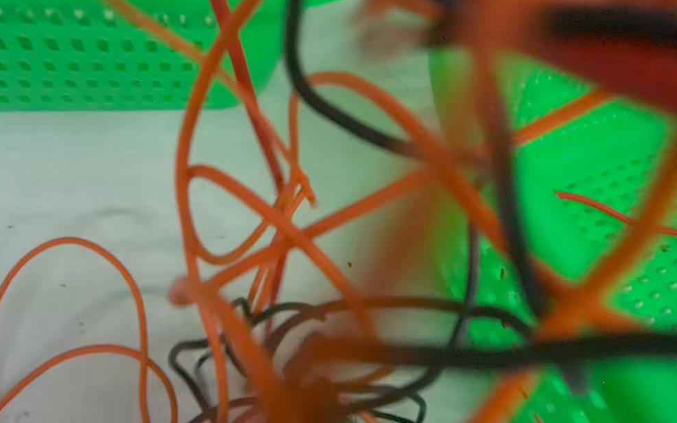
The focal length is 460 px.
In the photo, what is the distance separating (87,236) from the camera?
0.17m

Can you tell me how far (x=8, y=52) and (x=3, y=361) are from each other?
9.1 cm

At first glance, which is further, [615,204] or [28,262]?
[615,204]

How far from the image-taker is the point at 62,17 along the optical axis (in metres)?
0.12

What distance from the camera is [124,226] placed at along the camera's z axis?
17.2cm

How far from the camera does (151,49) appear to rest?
14.4 cm

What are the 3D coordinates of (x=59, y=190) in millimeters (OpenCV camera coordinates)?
(-107, -8, 170)

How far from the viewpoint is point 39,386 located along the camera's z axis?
145 mm

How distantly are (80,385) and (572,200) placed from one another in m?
0.21

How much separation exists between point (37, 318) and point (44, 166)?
0.183 feet

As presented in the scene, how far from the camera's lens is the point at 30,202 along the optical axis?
166mm

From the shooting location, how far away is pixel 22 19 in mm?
119

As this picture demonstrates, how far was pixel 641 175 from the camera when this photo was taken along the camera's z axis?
0.802 feet

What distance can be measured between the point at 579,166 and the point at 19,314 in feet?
0.80

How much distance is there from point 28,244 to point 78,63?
6.4cm

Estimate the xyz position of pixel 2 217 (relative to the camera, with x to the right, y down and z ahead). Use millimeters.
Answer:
(-123, 2, 161)

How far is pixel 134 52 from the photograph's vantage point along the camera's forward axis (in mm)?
143

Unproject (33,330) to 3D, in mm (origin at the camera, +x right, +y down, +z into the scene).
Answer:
(-100, 36, 151)

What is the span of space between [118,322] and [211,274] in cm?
3.4
